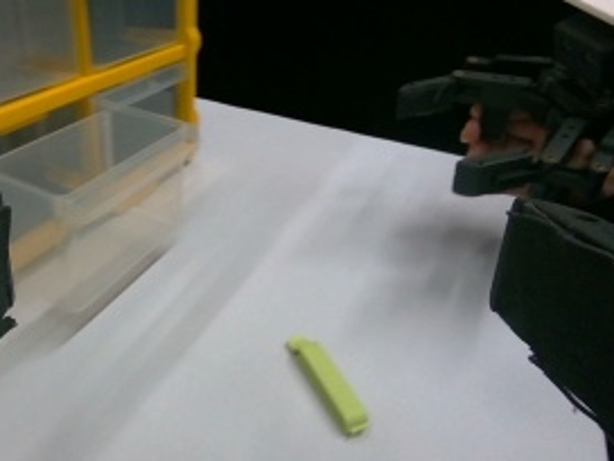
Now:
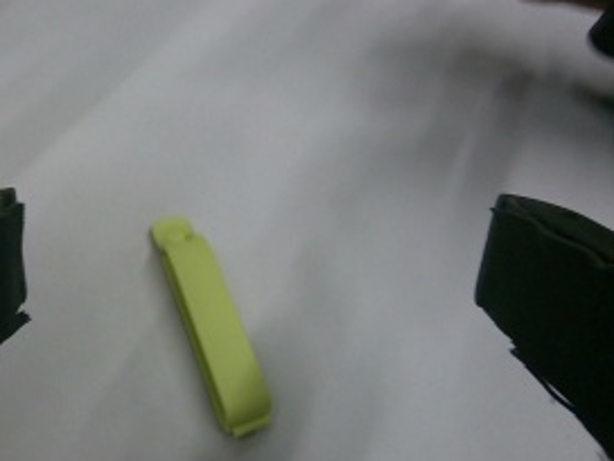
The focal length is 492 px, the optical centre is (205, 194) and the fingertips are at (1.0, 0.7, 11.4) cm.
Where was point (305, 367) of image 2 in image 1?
[385, 403]
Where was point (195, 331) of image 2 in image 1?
[322, 385]
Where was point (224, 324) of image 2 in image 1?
[337, 380]
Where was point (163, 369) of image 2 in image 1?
[307, 408]
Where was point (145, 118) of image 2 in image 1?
[271, 286]
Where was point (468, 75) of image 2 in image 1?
[455, 242]
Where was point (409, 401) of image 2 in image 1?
[450, 417]
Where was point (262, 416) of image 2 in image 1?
[365, 422]
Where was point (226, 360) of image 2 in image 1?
[341, 394]
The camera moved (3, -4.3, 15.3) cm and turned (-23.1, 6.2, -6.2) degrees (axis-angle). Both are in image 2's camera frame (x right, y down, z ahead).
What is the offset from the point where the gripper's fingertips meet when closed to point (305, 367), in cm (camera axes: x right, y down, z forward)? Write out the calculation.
Match in image 1: (385, 403)
Lens distortion: small
With the camera's turn undone = (385, 403) rotated by (23.1, -6.2, 6.2) degrees = (303, 204)
Shift in y = 204 - 367 = -163 px
Pixels from centre = 204 - 194 = 10 px
Depth = (focal length × move down - pixels from centre × move ahead) / shift = (492 × (-4.3) - 10 × 15.3) / (-163) = (-2115.6 - 153) / (-163) = -2268.6 / (-163) = 13.9 cm
Right of the camera = (x - centre x) × depth / focal length = (305 - 205) × 13.9 / 492 = 2.8 cm
Down from the camera = (y - centre y) × depth / focal length = (367 - 194) × 13.9 / 492 = 4.9 cm
From the fingertips = (right, down, depth) - fingertips = (2.8, 4.9, 13.9) - (1.0, 0.7, 11.4) = (1.8, 4.2, 2.5) cm
Would the fingertips close on that exact spot? no
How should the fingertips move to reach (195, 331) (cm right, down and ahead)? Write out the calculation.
Match in image 1: (322, 385)
Lens distortion: small
With the camera's turn undone = (322, 385) rotated by (23.1, -6.2, 6.2) degrees = (251, 184)
Shift in y = 184 - 331 = -147 px
Pixels from centre = 184 - 194 = -10 px
Depth = (focal length × move down - pixels from centre × move ahead) / shift = (492 × (-4.3) - (-10) × 15.3) / (-147) = (-2115.6 - (-153)) / (-147) = -1962.6 / (-147) = 13.4 cm
Right of the camera = (x - centre x) × depth / focal length = (195 - 205) × 13.4 / 492 = -0.3 cm
Down from the camera = (y - centre y) × depth / focal length = (331 - 194) × 13.4 / 492 = 3.7 cm
From the fingertips = (right, down, depth) - fingertips = (-0.3, 3.7, 13.4) - (1.0, 0.7, 11.4) = (-1.3, 3.0, 2.0) cm
Would the fingertips close on that exact spot? no
